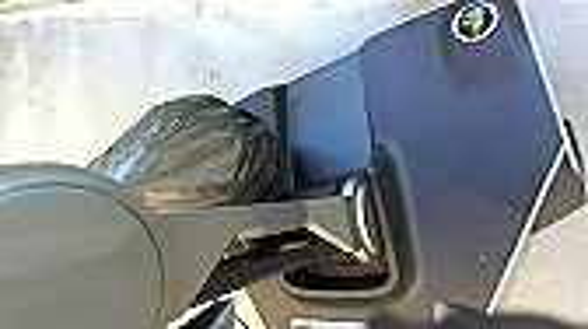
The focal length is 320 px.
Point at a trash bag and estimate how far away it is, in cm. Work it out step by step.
Location: (194, 159)
Endpoints: (106, 152), (274, 152)
Size in the image = 274 − 106 = 168 px
Real size ≈ 25.5 cm
Depth = focal length × real size ÷ size in the image = 320 × 25.5 ÷ 168 = 48.6 cm
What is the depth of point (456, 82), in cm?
43.9
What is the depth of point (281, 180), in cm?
56.2
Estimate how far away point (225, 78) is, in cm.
111.2
